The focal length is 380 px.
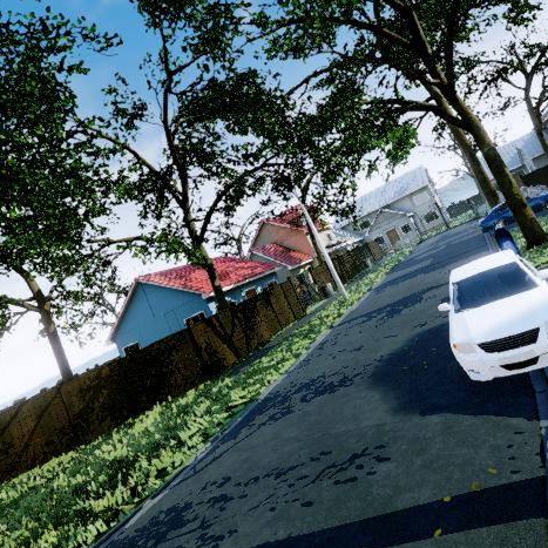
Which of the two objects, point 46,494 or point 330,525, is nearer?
point 330,525

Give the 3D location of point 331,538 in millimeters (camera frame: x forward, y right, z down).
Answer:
(4419, 631, 2838)

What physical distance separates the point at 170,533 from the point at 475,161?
30.0 meters

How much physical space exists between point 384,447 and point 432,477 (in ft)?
3.58

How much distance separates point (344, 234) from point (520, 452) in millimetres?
52542

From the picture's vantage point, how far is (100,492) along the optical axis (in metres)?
8.87

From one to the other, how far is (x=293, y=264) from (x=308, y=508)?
3130cm

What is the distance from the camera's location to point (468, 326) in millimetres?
6117

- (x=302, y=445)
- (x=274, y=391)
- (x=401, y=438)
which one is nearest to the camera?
(x=401, y=438)

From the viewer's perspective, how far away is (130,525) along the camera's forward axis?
7132 mm

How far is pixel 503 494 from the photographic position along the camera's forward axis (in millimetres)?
3883

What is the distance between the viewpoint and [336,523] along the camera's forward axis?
4.60 m

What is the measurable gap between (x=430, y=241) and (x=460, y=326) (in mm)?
36447

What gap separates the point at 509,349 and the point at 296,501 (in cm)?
360

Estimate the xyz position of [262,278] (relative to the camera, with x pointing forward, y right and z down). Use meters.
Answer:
(31.44, -0.95, 0.23)

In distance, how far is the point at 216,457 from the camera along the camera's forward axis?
8294 millimetres

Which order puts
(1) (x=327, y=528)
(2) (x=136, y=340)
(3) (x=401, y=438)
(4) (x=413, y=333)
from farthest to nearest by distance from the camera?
(2) (x=136, y=340) > (4) (x=413, y=333) > (3) (x=401, y=438) > (1) (x=327, y=528)

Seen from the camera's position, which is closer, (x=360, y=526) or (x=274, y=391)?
(x=360, y=526)

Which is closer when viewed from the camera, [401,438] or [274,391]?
[401,438]

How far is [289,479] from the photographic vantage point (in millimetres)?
6014

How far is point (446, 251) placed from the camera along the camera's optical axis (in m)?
24.4

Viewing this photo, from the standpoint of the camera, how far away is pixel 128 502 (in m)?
8.18

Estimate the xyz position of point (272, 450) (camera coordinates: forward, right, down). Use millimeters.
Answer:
(7311, -15, 3187)
